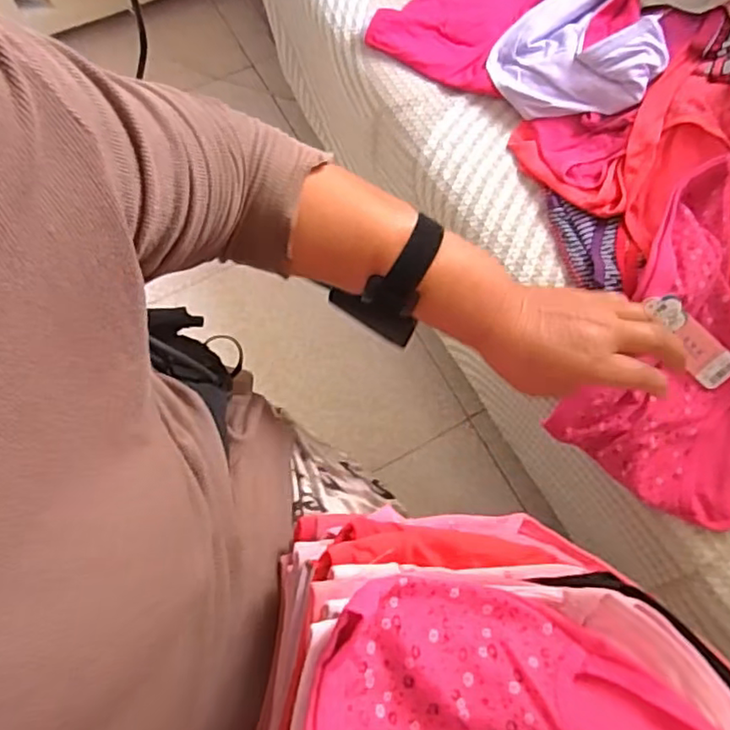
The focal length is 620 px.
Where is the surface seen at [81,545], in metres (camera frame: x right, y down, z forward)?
(-0.108, 0.067, 0.251)

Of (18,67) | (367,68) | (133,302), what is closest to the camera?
(18,67)

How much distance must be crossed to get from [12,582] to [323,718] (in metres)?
0.137

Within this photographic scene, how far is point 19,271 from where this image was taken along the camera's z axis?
0.209m

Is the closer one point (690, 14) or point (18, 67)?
point (18, 67)

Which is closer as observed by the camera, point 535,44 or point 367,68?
point 535,44

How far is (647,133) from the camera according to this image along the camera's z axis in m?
0.531

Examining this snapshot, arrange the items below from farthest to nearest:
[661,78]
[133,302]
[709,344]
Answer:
[661,78]
[709,344]
[133,302]

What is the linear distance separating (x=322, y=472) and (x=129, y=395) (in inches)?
8.35

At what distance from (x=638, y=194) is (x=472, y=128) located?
7.02 inches

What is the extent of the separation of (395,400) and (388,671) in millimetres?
616

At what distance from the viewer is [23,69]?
0.652 ft

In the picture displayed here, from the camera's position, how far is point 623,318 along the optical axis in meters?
0.415

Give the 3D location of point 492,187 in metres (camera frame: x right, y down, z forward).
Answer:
(0.126, -0.178, 0.586)

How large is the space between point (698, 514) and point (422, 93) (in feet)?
1.545

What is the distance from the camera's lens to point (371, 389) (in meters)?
0.917

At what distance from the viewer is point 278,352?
94.8 cm

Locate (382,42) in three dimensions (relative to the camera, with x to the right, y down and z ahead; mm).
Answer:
(20, -361, 642)

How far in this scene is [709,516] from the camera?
18.41 inches

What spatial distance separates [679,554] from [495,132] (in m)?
0.415

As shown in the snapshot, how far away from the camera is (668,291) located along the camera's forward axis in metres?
0.466

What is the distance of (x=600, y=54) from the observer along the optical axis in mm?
547
